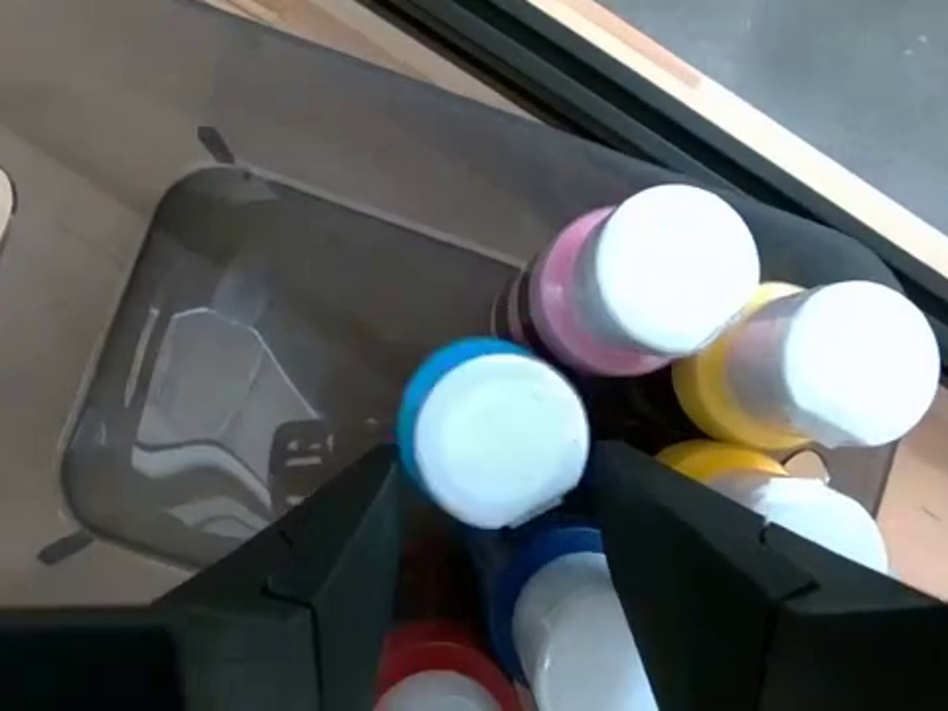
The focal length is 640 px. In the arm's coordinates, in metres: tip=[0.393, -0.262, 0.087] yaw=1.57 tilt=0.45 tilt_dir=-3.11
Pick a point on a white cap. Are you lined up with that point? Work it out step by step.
White cap: at (494, 435)
Spot straight below the gripper: (510, 464)
Offset right in the picture ≈ -0.004 m
Offset up in the picture ≈ 0.006 m
Picture right, in the arm's axes = (cos(yaw), sin(yaw)) = (cos(1.57), sin(1.57)) = (0.001, 1.000)
Picture up, in the arm's axes = (-sin(yaw), cos(yaw)) = (-1.000, 0.001)
Move = offset right × picture right + offset up × picture up = -0.004 × (0.001, 1.000) + 0.006 × (-1.000, 0.001) = (-0.006, -0.004) m
New position = tip + move = (0.393, -0.262) + (-0.006, -0.004) = (0.387, -0.266) m
Length of the move = √((-0.006)² + (-0.004)²) = 0.007 m
Lined up (within 0.02 m)? 0.007 < 0.02, so yes
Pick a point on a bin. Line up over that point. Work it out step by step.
Bin: at (22, 259)
Spot straight below the gripper: (510, 464)
Offset right in the picture ≈ -0.145 m
Offset up in the picture ≈ 0.056 m
Picture right, in the arm's axes = (cos(yaw), sin(yaw)) = (cos(1.57), sin(1.57)) = (0.001, 1.000)
Picture up, in the arm's axes = (-sin(yaw), cos(yaw)) = (-1.000, 0.001)
Move = offset right × picture right + offset up × picture up = -0.145 × (0.001, 1.000) + 0.056 × (-1.000, 0.001) = (-0.056, -0.145) m
New position = tip + move = (0.393, -0.262) + (-0.056, -0.145) = (0.337, -0.407) m
Length of the move = √((-0.056)² + (-0.145)²) = 0.155 m
Lined up before the move (within 0.02 m)? 0.155 ≥ 0.02, so no
